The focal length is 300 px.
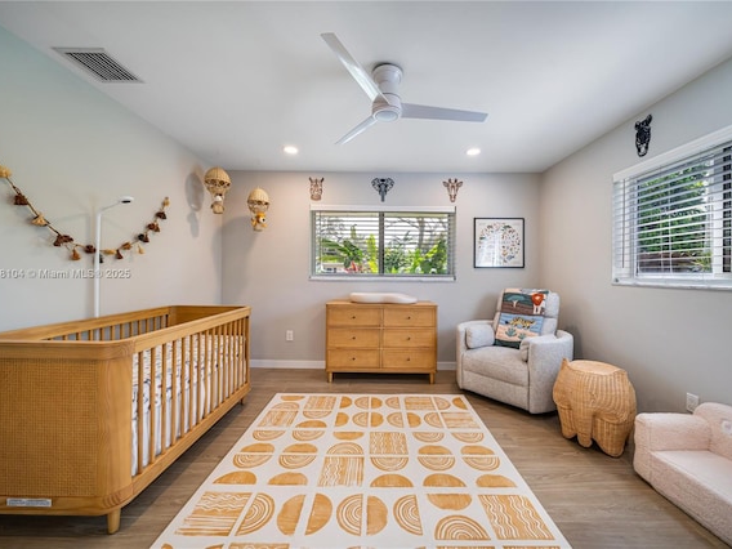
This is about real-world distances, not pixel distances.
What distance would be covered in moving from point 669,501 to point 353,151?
329cm

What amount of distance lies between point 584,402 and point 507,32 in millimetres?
2209

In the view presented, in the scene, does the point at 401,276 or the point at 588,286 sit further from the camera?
the point at 401,276

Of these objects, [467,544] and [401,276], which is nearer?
[467,544]

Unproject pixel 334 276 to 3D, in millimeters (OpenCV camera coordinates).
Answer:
(-369, 24, 3622)

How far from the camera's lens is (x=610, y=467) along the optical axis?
1.76 metres

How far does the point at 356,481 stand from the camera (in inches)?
64.9

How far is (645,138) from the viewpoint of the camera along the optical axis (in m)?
2.11

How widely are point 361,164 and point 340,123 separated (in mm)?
937

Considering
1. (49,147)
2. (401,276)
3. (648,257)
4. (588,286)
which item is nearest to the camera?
(49,147)

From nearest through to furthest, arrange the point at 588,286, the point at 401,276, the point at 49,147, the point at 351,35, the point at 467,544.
the point at 467,544 → the point at 351,35 → the point at 49,147 → the point at 588,286 → the point at 401,276

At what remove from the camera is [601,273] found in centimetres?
255

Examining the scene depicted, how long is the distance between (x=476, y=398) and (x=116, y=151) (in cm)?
353

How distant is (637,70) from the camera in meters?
1.68

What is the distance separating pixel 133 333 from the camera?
93.0 inches

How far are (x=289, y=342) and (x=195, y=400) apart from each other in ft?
5.54

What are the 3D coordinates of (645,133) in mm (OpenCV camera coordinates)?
(2056, -1037, 2109)

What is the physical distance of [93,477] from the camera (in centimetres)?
133

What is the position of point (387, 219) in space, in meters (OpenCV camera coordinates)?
(0.27, -0.67, 3.65)

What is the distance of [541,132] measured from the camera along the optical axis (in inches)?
97.3

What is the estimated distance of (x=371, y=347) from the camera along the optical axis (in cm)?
317

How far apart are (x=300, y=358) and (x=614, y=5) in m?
3.73
